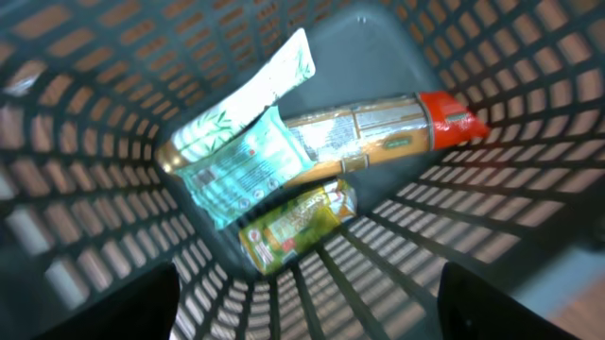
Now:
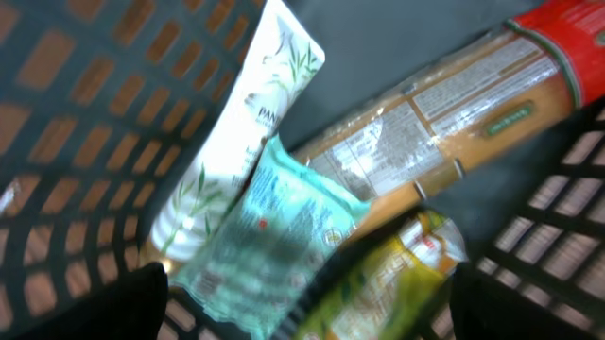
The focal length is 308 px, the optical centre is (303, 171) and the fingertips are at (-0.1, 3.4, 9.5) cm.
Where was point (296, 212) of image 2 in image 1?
[272, 153]
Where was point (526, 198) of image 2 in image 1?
[395, 191]
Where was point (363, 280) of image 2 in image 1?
[296, 204]
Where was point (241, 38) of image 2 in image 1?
[271, 42]
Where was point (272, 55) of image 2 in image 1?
[288, 60]
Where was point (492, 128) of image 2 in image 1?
[389, 145]
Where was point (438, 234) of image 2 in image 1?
[344, 192]
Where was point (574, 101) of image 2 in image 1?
[430, 145]
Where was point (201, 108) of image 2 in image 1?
[230, 72]
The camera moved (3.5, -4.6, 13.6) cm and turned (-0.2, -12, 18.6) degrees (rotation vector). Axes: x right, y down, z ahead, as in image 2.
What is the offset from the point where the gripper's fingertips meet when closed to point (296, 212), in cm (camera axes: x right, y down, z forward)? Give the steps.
In image 1: (272, 153)
Lens distortion: small
Without the rotation = (272, 153) rotated by (0.2, 12, -18.6) degrees = (331, 152)
Shift in y = 152 − 212 = -60 px
Pixels from centre = 152 − 171 = -19 px
Depth = (focal length × move down − pixels from centre × move ahead) / shift = (308 × (-4.6) − (-19) × 13.6) / (-60) = (-1416.8 − (-258.4)) / (-60) = -1158.4 / (-60) = 19.3 cm
Right of the camera = (x − centre x) × depth / focal length = (296 − 303) × 19.3 / 308 = -0.4 cm
Down from the camera = (y − centre y) × depth / focal length = (212 − 171) × 19.3 / 308 = 2.6 cm
From the fingertips = (right, down, depth) − fingertips = (-0.4, 2.6, 19.3) − (-0.1, 3.4, 9.5) = (-0.3, -0.8, 9.8) cm
Between the fingers? no
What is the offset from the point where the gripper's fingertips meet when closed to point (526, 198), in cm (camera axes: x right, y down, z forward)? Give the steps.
In image 1: (395, 191)
Lens distortion: small
Without the rotation = (395, 191) rotated by (0.2, 12, -18.6) degrees = (472, 147)
Shift in x = 472 − 526 = -54 px
Pixels from centre = 472 − 303 = 169 px
Depth = (focal length × move right − pixels from centre × move ahead) / shift = (308 × 3.5 − 169 × 13.6) / (-54) = (1078 − 2298.4) / (-54) = -1220.4 / (-54) = 22.6 cm
Right of the camera ≈ 16.5 cm
Down from the camera ≈ 2.1 cm
From the fingertips = (right, down, depth) − fingertips = (16.5, 2.1, 22.6) − (-0.1, 3.4, 9.5) = (16.6, -1.3, 13.1) cm
Between the fingers? no
